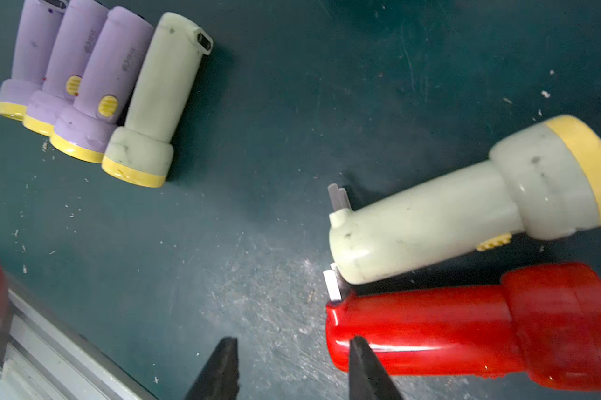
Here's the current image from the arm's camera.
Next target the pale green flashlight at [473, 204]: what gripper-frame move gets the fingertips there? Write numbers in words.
right eight centimetres, up one centimetre and forward six centimetres
